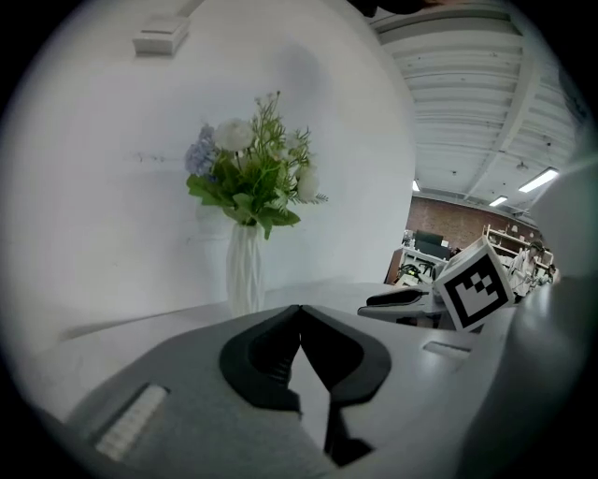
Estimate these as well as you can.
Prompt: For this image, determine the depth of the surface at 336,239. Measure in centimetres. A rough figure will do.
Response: 53 centimetres

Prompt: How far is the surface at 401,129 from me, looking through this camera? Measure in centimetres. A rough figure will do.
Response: 75 centimetres

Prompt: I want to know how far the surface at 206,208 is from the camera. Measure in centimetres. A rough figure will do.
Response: 24 centimetres

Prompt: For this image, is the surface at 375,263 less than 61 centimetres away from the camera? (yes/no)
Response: no

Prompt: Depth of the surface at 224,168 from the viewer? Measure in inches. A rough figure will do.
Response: 6 inches

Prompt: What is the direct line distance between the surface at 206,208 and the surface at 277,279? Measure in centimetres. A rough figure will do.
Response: 26 centimetres

